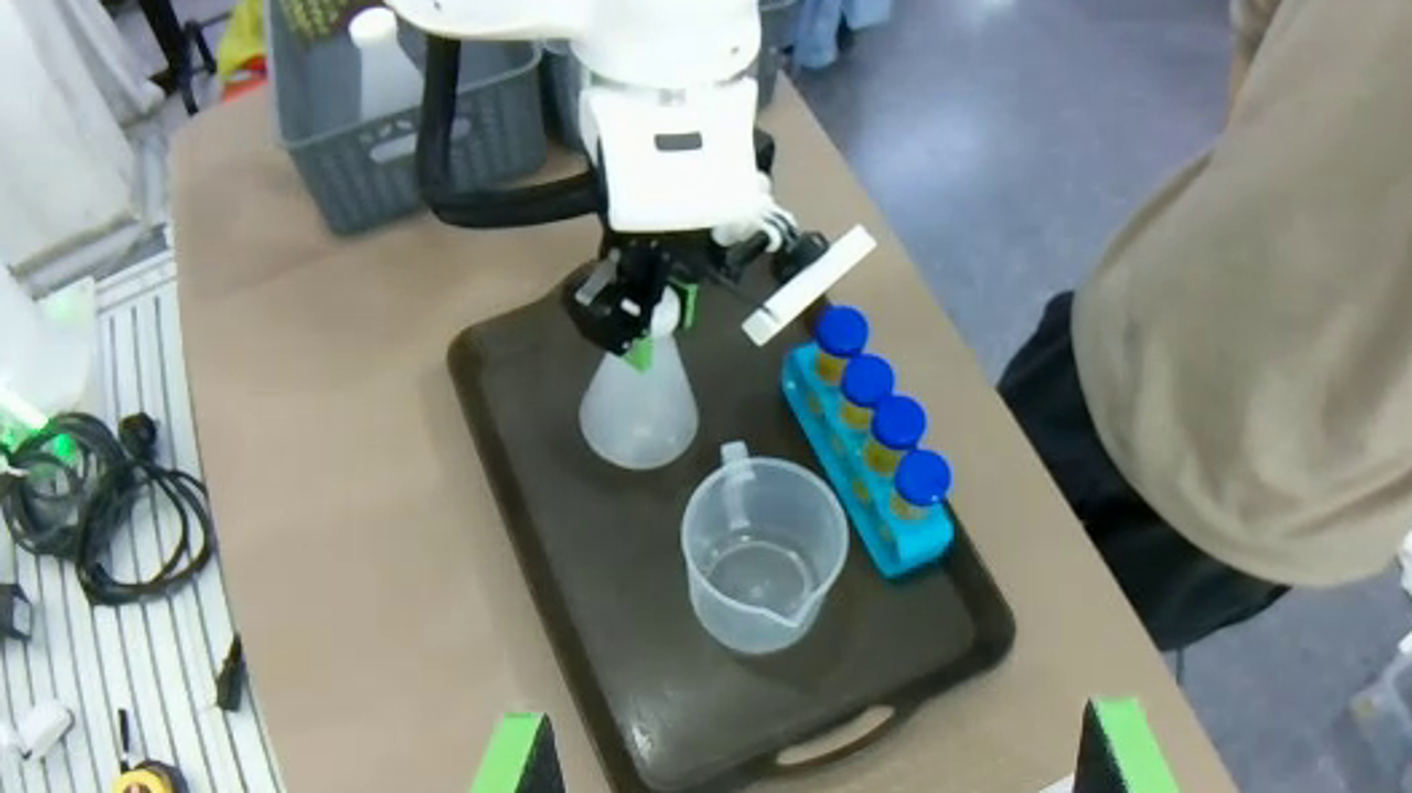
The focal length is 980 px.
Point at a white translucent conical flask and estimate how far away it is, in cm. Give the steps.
Pixel: (633, 413)
Edges: (585, 391), (686, 375)
Size in the image = √((686 − 585)² + (391 − 375)²) = 102 px
True size ≈ 7.0 cm
Distance from the camera = focal length × true size ÷ size in the image = 980 × 7.0 ÷ 102 = 67.3 cm
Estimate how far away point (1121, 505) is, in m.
0.818
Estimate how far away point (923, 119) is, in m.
2.136
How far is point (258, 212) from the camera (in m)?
0.774
